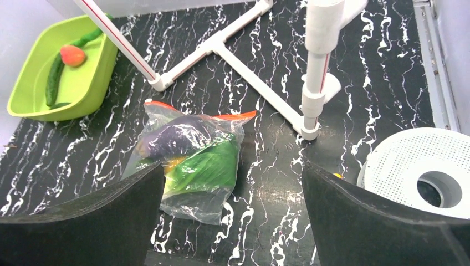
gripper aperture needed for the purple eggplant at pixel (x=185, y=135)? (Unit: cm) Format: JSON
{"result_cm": 6.7}
